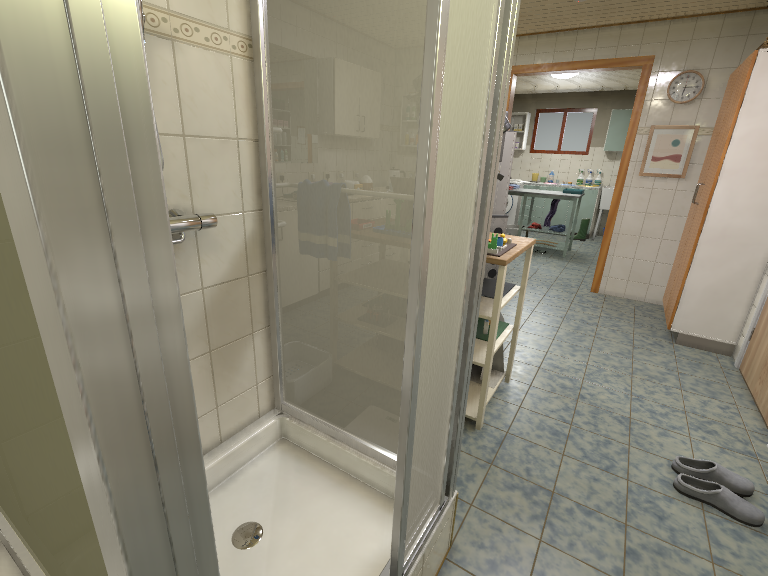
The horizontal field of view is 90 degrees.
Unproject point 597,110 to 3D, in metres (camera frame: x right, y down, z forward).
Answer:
(3.566, -2.965, 6.431)

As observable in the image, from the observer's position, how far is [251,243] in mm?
1292

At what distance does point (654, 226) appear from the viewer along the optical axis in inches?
136.84

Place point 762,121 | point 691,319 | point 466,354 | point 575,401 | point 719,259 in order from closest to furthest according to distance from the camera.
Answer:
point 466,354 < point 575,401 < point 762,121 < point 719,259 < point 691,319

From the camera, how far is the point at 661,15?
3032mm

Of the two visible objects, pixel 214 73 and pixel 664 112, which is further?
pixel 664 112

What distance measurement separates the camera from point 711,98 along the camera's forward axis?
306.2 centimetres

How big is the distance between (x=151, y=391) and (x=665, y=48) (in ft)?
14.013

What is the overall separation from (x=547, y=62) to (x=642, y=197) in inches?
59.95

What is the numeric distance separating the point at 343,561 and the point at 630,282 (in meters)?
3.686

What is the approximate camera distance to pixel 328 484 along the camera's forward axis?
52.67 inches

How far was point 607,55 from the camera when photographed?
3.341m

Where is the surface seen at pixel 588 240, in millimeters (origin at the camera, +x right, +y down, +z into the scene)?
(3420, -794, 6438)

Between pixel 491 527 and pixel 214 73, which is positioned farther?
pixel 491 527

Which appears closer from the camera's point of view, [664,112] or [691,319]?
[691,319]

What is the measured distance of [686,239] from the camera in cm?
299.3

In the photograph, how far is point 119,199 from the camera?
0.243 metres

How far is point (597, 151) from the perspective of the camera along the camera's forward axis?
657.9 centimetres

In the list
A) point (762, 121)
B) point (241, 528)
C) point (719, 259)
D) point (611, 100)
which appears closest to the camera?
point (241, 528)

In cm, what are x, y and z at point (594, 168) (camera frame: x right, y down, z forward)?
(364.5, -206.9, 666.6)

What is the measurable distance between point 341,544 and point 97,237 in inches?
47.05

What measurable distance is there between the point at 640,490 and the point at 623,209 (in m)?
2.803

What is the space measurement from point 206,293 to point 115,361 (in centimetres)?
99.5
